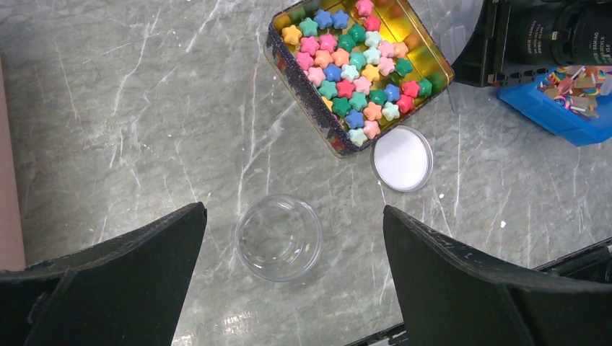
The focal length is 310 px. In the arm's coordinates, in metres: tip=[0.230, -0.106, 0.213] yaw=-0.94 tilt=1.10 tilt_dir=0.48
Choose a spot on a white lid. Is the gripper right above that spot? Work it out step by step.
White lid: pixel (401, 158)
Where the gripper would land: (247, 223)
Offset right in the picture ≈ 0.190 m
Offset up in the picture ≈ 0.085 m
Picture right, in the arm's axes = (cos(yaw), sin(yaw)) = (cos(-0.94), sin(-0.94)) = (0.590, -0.808)
Picture up, in the arm's axes = (-sin(yaw), cos(yaw)) = (0.808, 0.590)
Move = offset right · picture right + offset up · picture up = 0.190 · (0.590, -0.808) + 0.085 · (0.808, 0.590) = (0.181, -0.103) m
Goal = tip + move = (0.230, -0.106) + (0.181, -0.103) = (0.411, -0.209) m
Distance to move = √(0.181² + (-0.103)²) = 0.208 m
Lined up (within 0.02 m)? 0.208 ≥ 0.02, so no
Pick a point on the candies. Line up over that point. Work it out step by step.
Candies: pixel (354, 71)
Where the gripper would land: (247, 223)
Offset right in the picture ≈ 0.118 m
Offset up in the picture ≈ 0.185 m
Picture right, in the arm's axes = (cos(yaw), sin(yaw)) = (cos(-0.94), sin(-0.94)) = (0.590, -0.808)
Picture up, in the arm's axes = (-sin(yaw), cos(yaw)) = (0.808, 0.590)
Move = offset right · picture right + offset up · picture up = 0.118 · (0.590, -0.808) + 0.185 · (0.808, 0.590) = (0.219, 0.014) m
Goal = tip + move = (0.230, -0.106) + (0.219, 0.014) = (0.449, -0.092) m
Distance to move = √(0.219² + 0.014²) = 0.219 m
Lined up before moving (within 0.02 m)? 0.219 ≥ 0.02, so no
